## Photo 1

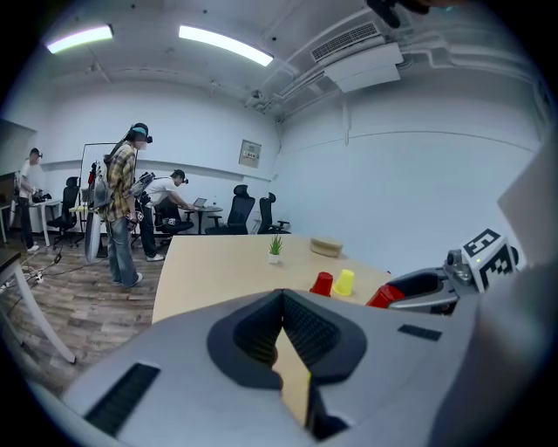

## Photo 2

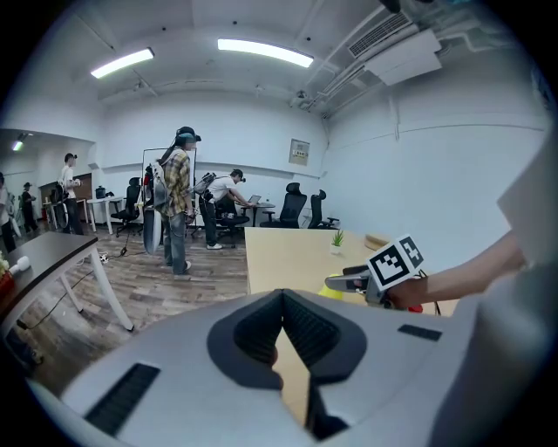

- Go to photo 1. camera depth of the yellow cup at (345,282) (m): 0.41
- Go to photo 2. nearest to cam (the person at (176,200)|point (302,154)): person at (176,200)
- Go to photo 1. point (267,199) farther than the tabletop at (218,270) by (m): 1.75
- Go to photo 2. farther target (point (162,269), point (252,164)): point (252,164)
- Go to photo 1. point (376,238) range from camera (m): 1.35
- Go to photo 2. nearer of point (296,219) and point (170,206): point (170,206)
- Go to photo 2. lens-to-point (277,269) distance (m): 0.47
